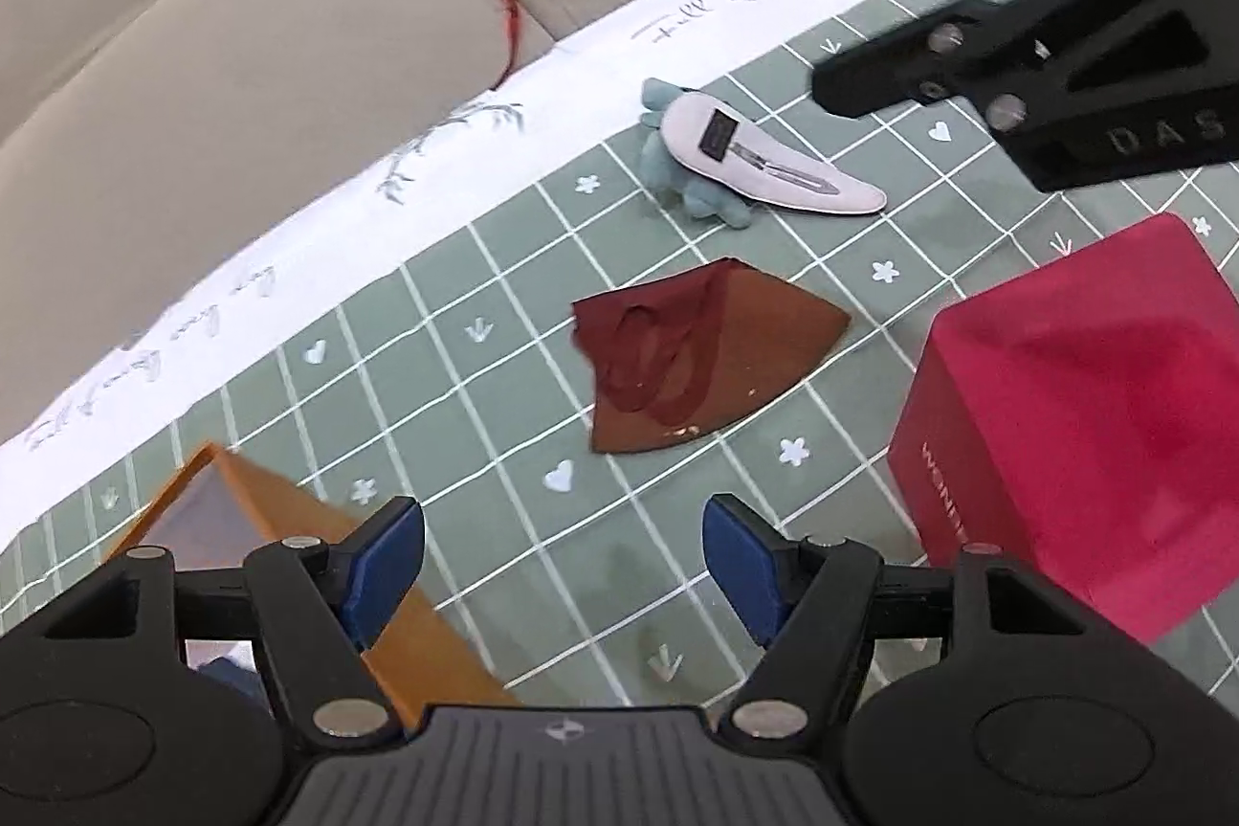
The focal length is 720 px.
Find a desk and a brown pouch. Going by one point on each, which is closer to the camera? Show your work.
Desk: pixel (463, 371), depth ≈ 37.3 cm
Brown pouch: pixel (704, 361), depth ≈ 33.2 cm
Depths: 33.2 < 37.3
Closer: brown pouch
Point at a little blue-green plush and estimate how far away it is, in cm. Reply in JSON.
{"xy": [712, 201], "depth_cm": 36.1}
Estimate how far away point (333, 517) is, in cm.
30.1
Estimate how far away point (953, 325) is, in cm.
18.9
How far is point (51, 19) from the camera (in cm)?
77.7
